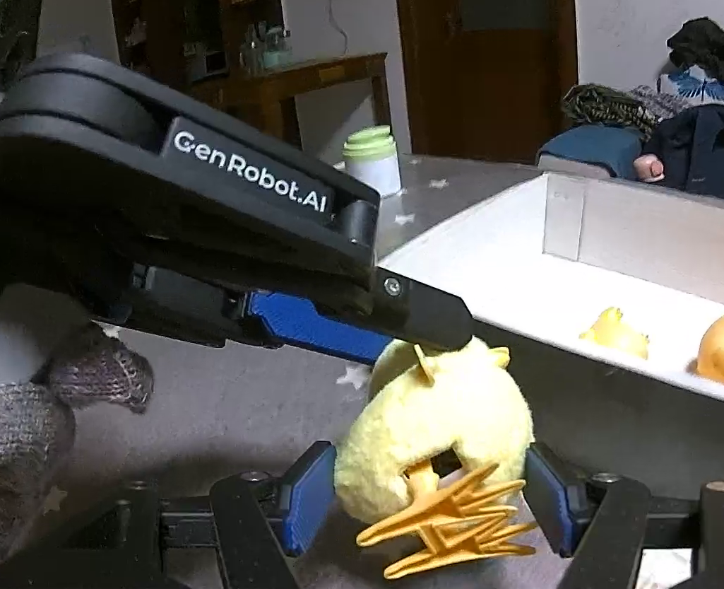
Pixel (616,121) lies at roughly 134.6 centimeters from the camera.
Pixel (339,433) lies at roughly 26.5 centimeters from the camera.
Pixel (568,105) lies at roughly 145.8 centimeters from the camera.
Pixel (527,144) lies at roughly 229.1 centimeters from the camera.
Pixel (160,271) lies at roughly 16.7 centimeters from the camera.
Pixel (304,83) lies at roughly 211.2 centimeters from the camera.
